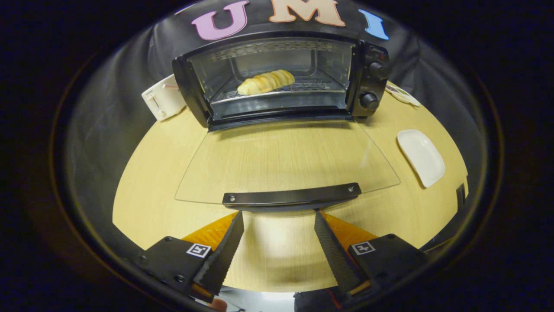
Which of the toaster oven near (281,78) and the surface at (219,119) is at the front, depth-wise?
the toaster oven near (281,78)
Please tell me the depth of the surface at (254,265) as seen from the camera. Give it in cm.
12 centimeters
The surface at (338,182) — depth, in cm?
17 centimeters
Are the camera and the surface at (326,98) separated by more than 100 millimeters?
yes
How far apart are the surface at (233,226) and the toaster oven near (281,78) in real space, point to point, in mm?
227 millimeters
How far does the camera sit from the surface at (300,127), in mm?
229 millimeters
